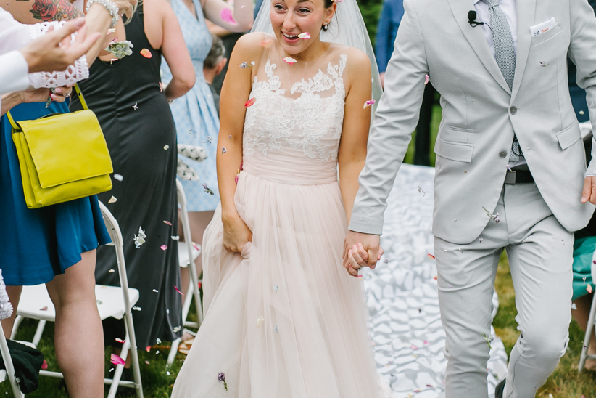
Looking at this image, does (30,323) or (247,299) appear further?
(30,323)

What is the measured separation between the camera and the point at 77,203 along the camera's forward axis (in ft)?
10.2

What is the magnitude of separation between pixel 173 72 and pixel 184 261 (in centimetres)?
109

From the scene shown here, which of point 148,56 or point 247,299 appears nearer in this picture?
point 247,299

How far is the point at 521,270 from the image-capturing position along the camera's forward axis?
118 inches

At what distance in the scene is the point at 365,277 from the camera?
5.75m

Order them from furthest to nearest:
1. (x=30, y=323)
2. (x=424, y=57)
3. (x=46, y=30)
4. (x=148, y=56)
(x=30, y=323), (x=148, y=56), (x=424, y=57), (x=46, y=30)

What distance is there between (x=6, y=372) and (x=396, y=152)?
5.17 feet

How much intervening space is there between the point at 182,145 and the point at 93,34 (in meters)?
3.00

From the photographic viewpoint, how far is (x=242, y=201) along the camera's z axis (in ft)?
10.9

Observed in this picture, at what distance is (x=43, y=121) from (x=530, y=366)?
1.87 meters

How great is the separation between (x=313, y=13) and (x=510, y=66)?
0.78 meters

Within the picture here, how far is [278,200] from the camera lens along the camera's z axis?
128 inches

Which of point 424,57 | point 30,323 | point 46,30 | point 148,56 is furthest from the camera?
point 30,323

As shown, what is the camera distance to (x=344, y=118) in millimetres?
3316

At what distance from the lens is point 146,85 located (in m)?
4.29

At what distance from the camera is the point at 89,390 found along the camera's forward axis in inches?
131

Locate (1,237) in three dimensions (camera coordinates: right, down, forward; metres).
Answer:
(-1.03, 0.13, 3.00)

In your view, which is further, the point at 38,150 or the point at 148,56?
the point at 148,56

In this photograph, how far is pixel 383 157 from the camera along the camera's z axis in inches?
119

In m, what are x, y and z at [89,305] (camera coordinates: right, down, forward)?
(-0.79, 0.40, 3.30)

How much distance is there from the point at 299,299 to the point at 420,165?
651cm

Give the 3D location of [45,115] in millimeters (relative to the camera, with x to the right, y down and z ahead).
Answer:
(-929, -309, 3151)
